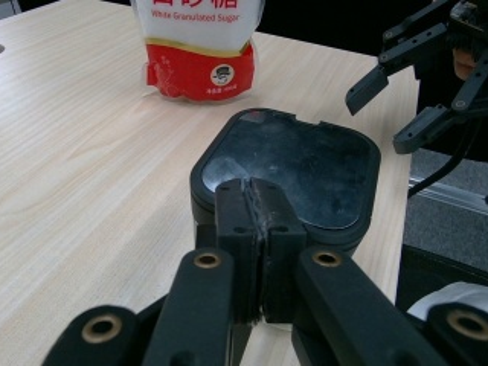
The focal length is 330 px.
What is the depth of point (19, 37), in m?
0.46
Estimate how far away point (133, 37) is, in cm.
47.6
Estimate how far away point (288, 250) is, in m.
0.08
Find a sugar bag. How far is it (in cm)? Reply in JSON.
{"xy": [199, 46], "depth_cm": 29.3}
